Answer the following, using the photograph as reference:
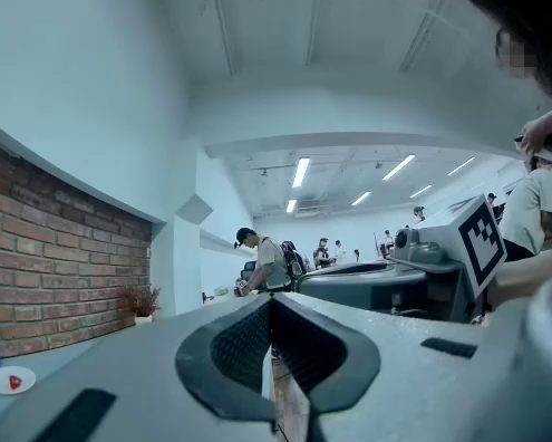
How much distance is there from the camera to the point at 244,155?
9.864ft

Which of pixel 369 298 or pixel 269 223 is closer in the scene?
pixel 369 298

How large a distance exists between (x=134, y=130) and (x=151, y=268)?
924 millimetres

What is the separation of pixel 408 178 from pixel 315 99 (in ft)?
14.318

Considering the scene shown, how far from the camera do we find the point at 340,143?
5.168ft

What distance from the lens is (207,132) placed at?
4.635ft

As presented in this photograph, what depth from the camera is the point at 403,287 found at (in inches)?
3.98

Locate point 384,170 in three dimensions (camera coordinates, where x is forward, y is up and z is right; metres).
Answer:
(3.884, 1.295, 2.835)

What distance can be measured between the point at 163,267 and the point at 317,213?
3974 millimetres

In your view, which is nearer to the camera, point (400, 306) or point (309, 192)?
point (400, 306)

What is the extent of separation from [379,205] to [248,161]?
402.3cm

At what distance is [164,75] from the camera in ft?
3.125

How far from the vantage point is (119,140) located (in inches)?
24.53

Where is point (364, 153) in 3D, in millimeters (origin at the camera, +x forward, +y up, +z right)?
(3260, 1438, 1915)

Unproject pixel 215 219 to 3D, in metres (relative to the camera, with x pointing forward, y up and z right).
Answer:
(2.160, 0.018, -0.802)

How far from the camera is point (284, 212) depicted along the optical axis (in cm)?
467.4

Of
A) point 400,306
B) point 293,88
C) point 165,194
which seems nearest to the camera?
point 400,306

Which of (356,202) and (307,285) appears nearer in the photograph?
(307,285)

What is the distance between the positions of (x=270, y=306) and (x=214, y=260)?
2533 millimetres

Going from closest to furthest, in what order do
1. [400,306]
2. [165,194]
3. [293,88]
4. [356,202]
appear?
[400,306] → [165,194] → [293,88] → [356,202]

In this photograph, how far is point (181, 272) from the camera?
1.095 m

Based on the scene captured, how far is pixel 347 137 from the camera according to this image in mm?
1495

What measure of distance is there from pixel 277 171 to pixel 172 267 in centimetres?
303.5
